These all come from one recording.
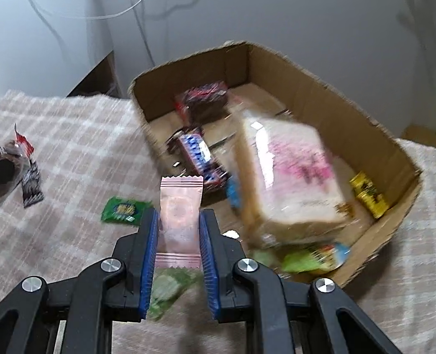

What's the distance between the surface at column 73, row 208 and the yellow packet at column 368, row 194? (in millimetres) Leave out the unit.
281
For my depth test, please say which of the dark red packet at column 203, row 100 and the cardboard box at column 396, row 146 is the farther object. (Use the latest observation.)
dark red packet
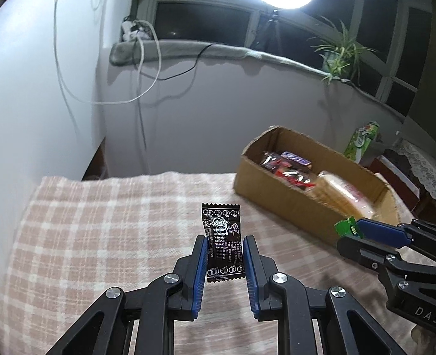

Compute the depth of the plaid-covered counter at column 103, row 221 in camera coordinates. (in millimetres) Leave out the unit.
204
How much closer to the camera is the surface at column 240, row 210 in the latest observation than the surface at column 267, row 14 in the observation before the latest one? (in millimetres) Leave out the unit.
264
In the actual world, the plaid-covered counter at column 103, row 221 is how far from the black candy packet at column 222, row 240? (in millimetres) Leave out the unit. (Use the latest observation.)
170
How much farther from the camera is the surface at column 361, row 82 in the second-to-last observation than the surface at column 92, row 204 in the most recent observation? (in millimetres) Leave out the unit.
368
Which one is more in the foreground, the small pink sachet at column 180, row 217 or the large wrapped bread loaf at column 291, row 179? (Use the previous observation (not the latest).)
small pink sachet
